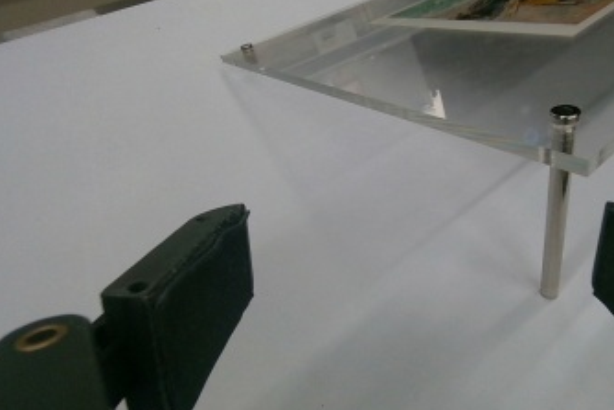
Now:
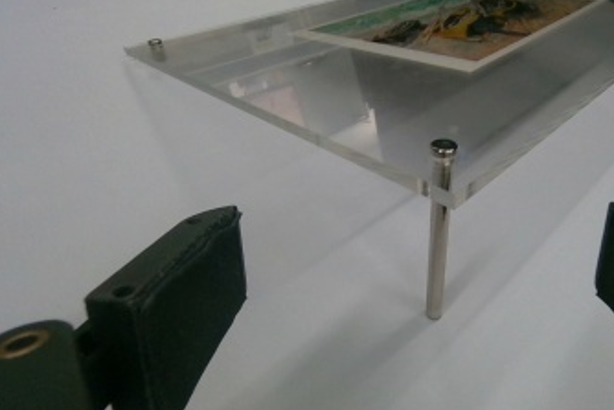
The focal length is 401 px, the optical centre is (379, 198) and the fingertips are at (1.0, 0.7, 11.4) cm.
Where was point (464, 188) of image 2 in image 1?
[594, 155]
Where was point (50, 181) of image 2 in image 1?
[171, 183]
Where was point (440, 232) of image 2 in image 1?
[559, 203]
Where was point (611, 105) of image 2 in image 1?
out of view
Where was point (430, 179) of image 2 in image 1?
[552, 147]
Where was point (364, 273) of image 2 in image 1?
[471, 253]
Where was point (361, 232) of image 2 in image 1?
[463, 213]
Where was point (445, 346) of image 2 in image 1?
[566, 326]
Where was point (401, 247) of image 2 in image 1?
[506, 226]
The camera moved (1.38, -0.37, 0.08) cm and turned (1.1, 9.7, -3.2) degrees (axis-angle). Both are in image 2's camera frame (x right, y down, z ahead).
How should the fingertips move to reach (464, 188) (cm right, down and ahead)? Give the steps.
In image 1: (594, 155)
Lens distortion: small
With the camera's turn undone = (594, 155) rotated by (-1.1, -9.7, 3.2) degrees = (515, 175)
Parallax in x = 515 - 464 = 51 px
Pixels from centre = 515 - 379 = 136 px
Depth = (focal length × move right - pixels from centre × move ahead) / parallax = (401 × 1.38 - 136 × 0.08) / 51 = (553.38 - 10.88) / 51 = 542.5 / 51 = 10.6 cm
Right of the camera = (x - centre x) × depth / focal length = (464 - 379) × 10.6 / 401 = 2.2 cm
Down from the camera = (y - centre y) × depth / focal length = (188 - 198) × 10.6 / 401 = -0.3 cm
From the fingertips = (right, down, depth) - fingertips = (2.2, -0.3, 10.6) - (1.0, 0.7, 11.4) = (1.2, -1.0, -0.8) cm
Between the fingers? maybe
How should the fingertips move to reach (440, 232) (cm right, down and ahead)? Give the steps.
In image 1: (559, 203)
Lens distortion: small
With the camera's turn undone = (559, 203) rotated by (-1.1, -9.7, 3.2) degrees = (482, 218)
Parallax in x = 482 - 440 = 42 px
Pixels from centre = 482 - 379 = 103 px
Depth = (focal length × move right - pixels from centre × move ahead) / parallax = (401 × 1.38 - 103 × 0.08) / 42 = (553.38 - 8.24) / 42 = 545.14 / 42 = 13.0 cm
Right of the camera = (x - centre x) × depth / focal length = (440 - 379) × 13.0 / 401 = 2.0 cm
Down from the camera = (y - centre y) × depth / focal length = (232 - 198) × 13.0 / 401 = 1.1 cm
From the fingertips = (right, down, depth) - fingertips = (2.0, 1.1, 13.0) - (1.0, 0.7, 11.4) = (1.0, 0.4, 1.6) cm
Between the fingers? maybe
